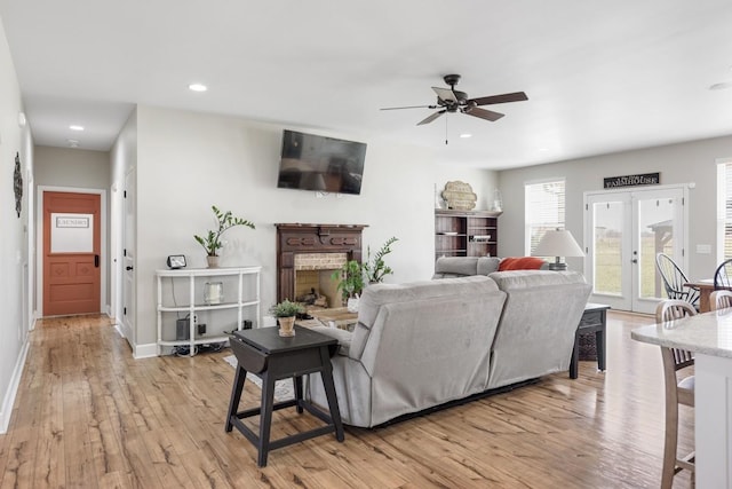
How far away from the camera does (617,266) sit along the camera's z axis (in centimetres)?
768

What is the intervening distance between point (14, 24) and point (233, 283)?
307cm

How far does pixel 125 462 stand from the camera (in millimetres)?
2506

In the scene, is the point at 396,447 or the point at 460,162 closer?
the point at 396,447

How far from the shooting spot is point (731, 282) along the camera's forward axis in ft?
15.3

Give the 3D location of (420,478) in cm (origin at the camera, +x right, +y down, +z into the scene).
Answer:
(27, 115, 232)

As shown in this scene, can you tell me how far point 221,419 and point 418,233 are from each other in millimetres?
4517

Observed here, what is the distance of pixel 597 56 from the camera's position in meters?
3.60

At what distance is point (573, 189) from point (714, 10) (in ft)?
18.5

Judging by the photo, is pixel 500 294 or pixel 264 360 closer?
pixel 264 360

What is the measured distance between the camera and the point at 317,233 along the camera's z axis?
5.94 meters

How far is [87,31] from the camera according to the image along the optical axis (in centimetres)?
316

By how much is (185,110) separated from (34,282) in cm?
409

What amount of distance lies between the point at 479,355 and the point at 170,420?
2098 millimetres

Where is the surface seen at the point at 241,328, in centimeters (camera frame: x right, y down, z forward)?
(-139, 94, 525)

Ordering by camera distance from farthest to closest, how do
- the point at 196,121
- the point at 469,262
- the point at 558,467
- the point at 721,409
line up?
the point at 469,262
the point at 196,121
the point at 558,467
the point at 721,409

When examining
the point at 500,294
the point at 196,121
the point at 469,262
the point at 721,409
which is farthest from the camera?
the point at 469,262

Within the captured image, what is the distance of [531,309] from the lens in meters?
3.34

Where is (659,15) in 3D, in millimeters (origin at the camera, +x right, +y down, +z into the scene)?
(1829, -1426, 2924)

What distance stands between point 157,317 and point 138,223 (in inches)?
39.0

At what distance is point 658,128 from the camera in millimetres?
5945

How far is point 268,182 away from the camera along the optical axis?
5.64 m

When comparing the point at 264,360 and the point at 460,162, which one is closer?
the point at 264,360
